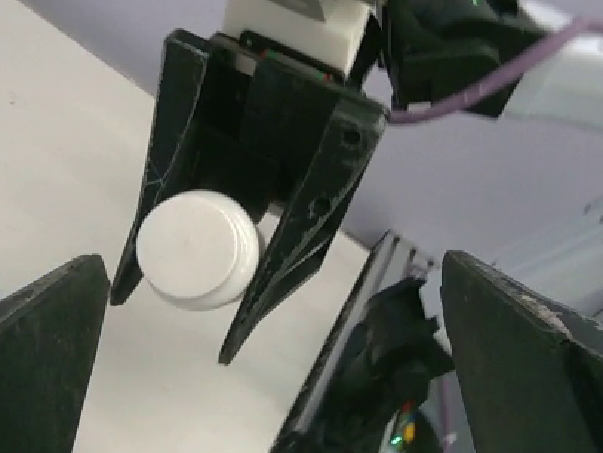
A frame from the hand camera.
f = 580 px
[request] how about the point at (412, 135), is it farther than 60 in from the camera
Yes or no?
[reply] No
[request] how about the point at (445, 339), is it farther than 40 in from the camera
Yes or no?
[reply] No
[request] how about the point at (454, 145), is it farther than 38 in from the camera
Yes or no?
[reply] No
[request] how about the point at (142, 330), is it farther than 40 in from the camera
Yes or no?
[reply] No
